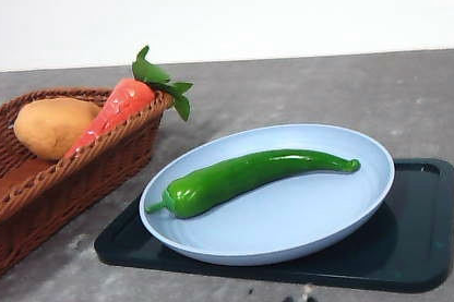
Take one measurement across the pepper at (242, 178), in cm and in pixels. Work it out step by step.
Actual span ≈ 14.8 cm
Edges: (157, 202), (330, 154)
Apparent span = √((330 − 157)² + (202 − 154)²) = 180 px
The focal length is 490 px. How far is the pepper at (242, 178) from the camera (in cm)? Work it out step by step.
Distance = focal length × actual span ÷ apparent span = 490 × 14.8 ÷ 180 = 40.3 cm
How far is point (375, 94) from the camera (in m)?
0.581
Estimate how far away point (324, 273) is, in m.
0.322
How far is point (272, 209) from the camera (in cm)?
39.1
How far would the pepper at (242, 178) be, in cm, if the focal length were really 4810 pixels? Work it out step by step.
Distance = focal length × actual span ÷ apparent span = 4810 × 14.8 ÷ 180 = 395.5 cm
